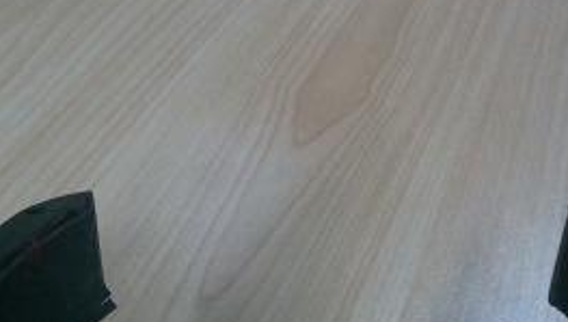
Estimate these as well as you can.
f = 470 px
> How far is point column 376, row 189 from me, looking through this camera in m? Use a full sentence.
Seen from the camera, point column 376, row 189 lies at a depth of 0.141m.
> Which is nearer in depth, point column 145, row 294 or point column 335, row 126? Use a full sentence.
Out of point column 145, row 294 and point column 335, row 126, closest to the camera is point column 145, row 294.
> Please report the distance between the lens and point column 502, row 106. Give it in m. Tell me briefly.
From the lens, point column 502, row 106 is about 0.163m away.
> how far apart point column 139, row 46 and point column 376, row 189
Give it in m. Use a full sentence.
The distance from point column 139, row 46 to point column 376, row 189 is 0.108m.
